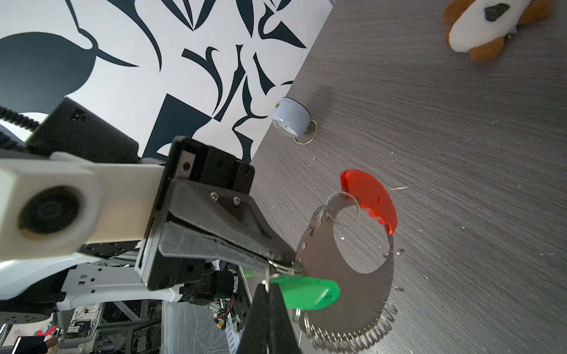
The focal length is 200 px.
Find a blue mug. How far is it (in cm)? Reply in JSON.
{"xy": [289, 117], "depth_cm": 42.8}
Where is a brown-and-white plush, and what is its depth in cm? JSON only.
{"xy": [491, 27], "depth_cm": 24.1}
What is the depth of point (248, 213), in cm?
15.1
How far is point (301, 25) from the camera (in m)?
0.61
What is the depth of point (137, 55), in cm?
48.6
